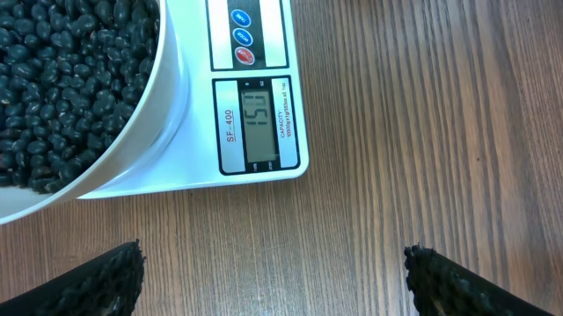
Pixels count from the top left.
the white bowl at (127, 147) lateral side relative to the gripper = left
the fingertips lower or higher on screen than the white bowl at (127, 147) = lower
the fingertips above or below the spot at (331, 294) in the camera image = above
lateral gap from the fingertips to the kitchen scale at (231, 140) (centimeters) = left by 3
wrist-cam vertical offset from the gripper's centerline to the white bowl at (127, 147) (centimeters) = up by 2
